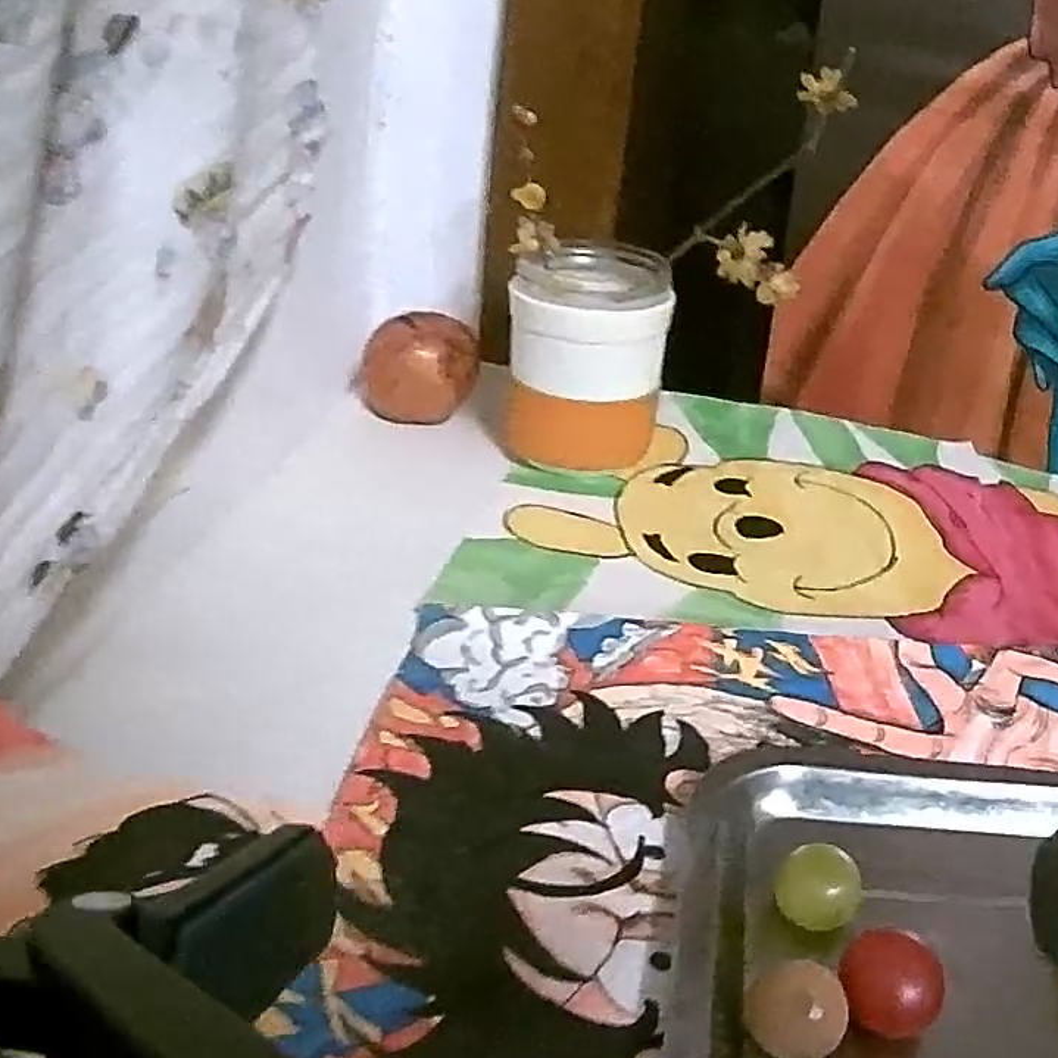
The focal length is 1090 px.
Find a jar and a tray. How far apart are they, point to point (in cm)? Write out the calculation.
Jar: at (586, 305), depth: about 52.7 cm
Tray: at (946, 842), depth: about 35.8 cm
Gap across the image: about 26.3 cm
Depth gap = 52.7 - 35.8 = 16.9 cm
Distance = sqrt(gap across the image^2 + depth gap^2) = sqrt(26.3^2 + 16.9^2) = 31.3 cm
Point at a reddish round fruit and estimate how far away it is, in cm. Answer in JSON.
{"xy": [889, 968], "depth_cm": 28.1}
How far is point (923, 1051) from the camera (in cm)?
28.1
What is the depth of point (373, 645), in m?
0.417
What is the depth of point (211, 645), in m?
0.400
